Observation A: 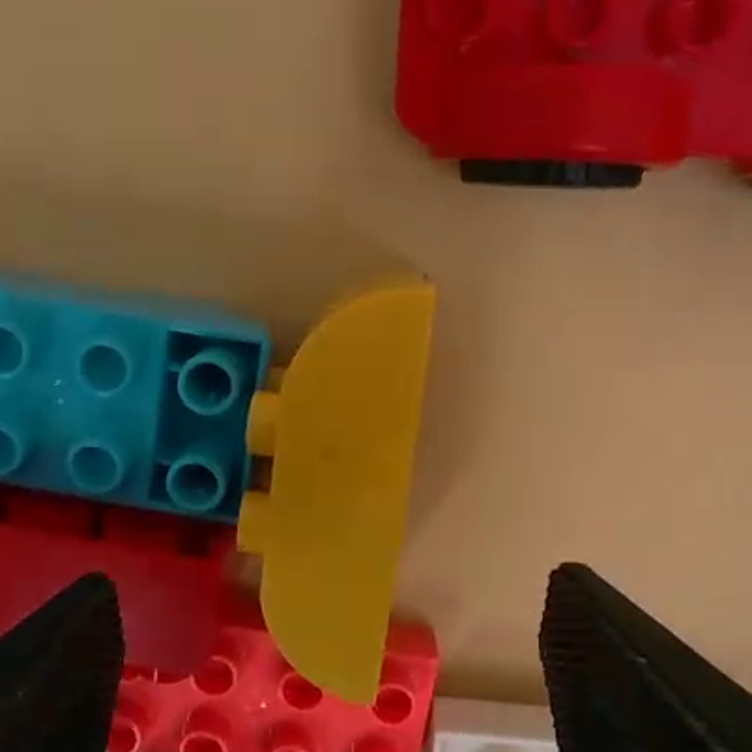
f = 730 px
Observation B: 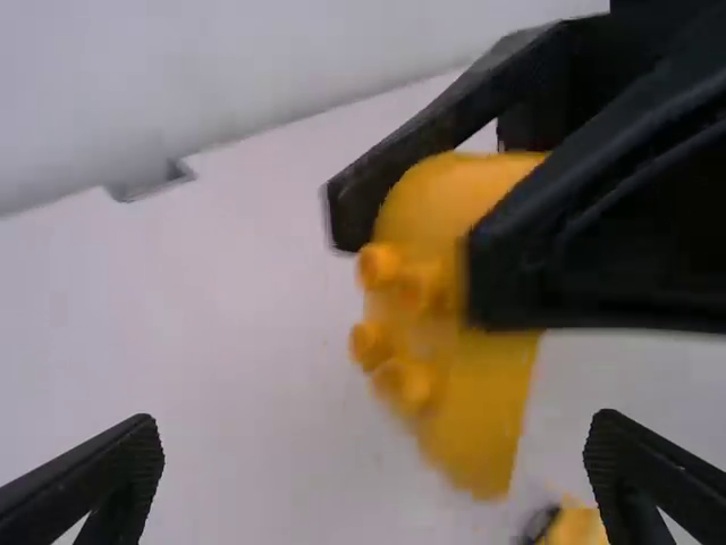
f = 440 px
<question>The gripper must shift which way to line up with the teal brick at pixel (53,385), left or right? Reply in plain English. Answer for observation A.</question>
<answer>Left, judging by the image.</answer>
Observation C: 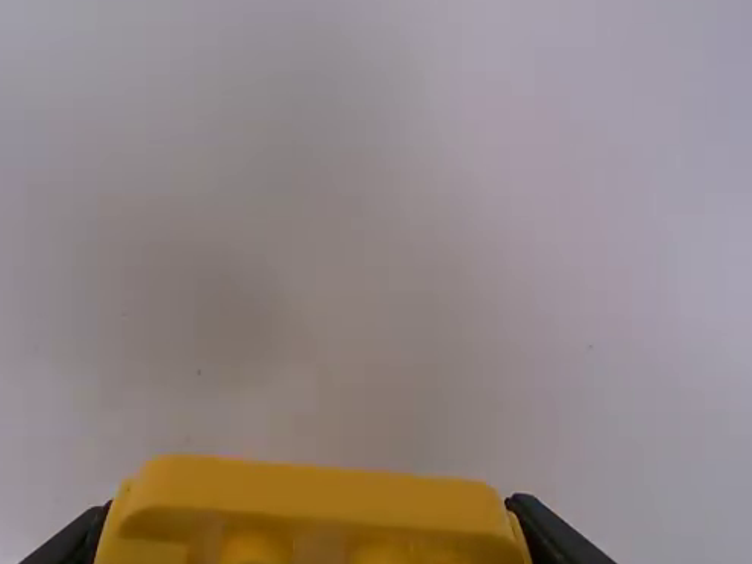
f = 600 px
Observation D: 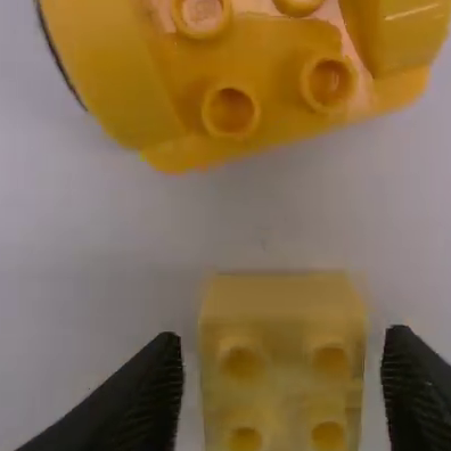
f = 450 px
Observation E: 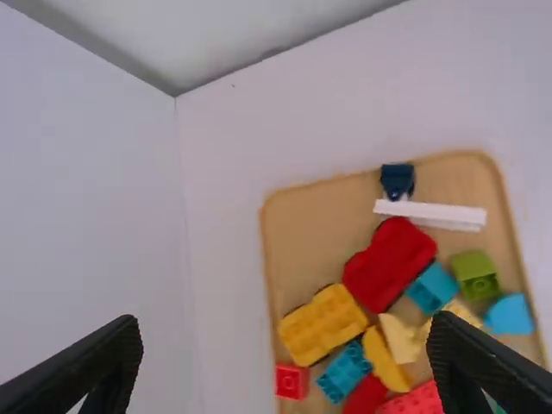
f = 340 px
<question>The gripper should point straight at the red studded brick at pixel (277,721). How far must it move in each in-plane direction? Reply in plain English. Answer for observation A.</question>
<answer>I'd say 1.0 centimeters to the left and 5.1 centimeters down.</answer>
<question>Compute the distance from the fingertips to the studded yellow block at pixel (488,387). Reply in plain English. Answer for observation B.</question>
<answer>I estimate 3.1 centimeters.</answer>
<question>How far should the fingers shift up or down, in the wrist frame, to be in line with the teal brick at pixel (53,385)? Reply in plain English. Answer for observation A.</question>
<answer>1.6 centimeters up in the tool frame.</answer>
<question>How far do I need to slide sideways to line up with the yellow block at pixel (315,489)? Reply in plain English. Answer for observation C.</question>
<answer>0.1 centimeters to the right, more or less.</answer>
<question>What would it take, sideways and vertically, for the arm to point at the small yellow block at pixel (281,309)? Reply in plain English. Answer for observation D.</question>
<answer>Move the gripper 0.1 centimeters to the left and 1.5 centimeters up.</answer>
